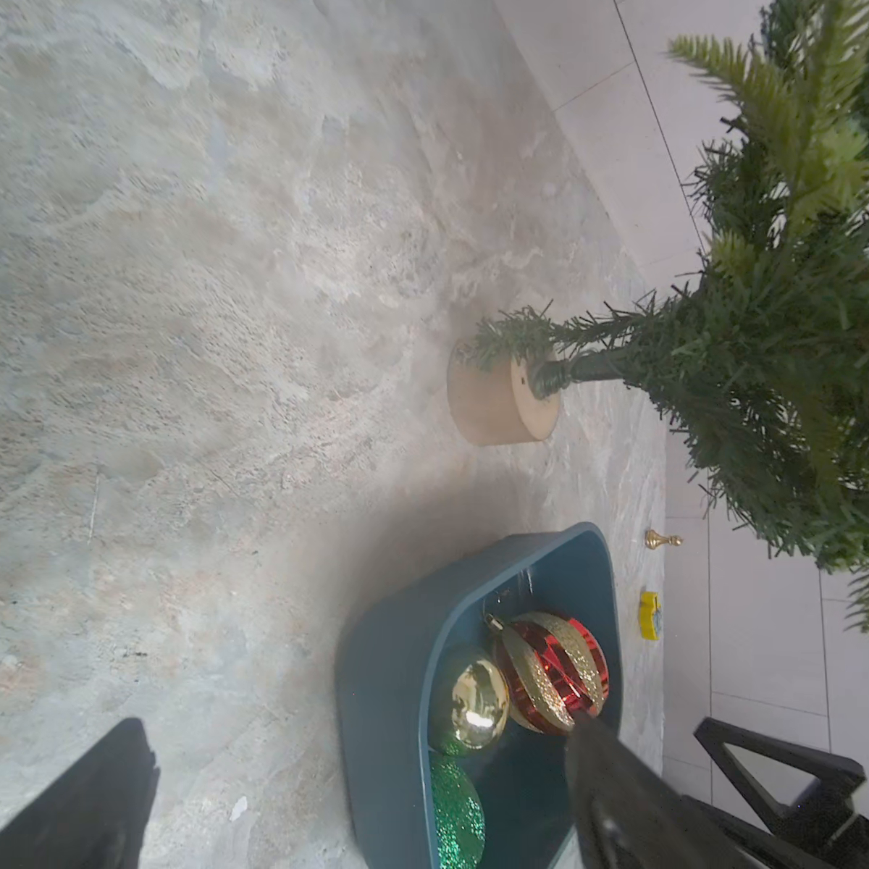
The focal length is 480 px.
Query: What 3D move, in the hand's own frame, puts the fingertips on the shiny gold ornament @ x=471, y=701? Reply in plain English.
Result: The gripper should go 5.8 cm right, 14.0 cm down and 11.5 cm forward.
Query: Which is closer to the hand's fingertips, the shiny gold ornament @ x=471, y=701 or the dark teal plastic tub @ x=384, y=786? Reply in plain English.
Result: The dark teal plastic tub is the closer one.
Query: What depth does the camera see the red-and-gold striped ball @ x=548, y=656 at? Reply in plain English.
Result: Somewhere near 30.4 cm.
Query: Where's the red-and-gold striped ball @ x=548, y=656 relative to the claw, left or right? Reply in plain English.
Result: Pretty sure it's right.
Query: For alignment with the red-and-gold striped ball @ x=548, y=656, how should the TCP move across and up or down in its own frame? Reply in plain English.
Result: Shift 11.7 cm right and 15.4 cm down.
